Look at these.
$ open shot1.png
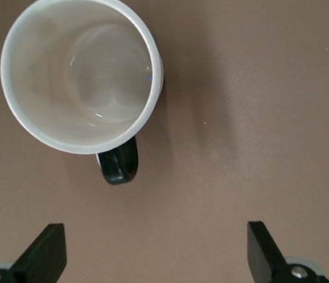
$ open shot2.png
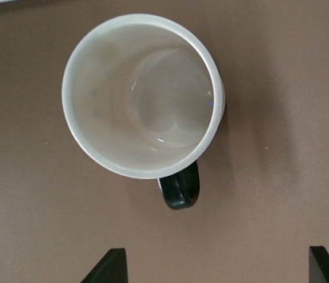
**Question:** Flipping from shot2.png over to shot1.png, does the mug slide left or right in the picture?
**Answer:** Left

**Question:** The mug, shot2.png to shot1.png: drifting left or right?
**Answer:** Left

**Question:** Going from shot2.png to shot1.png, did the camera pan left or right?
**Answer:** Right

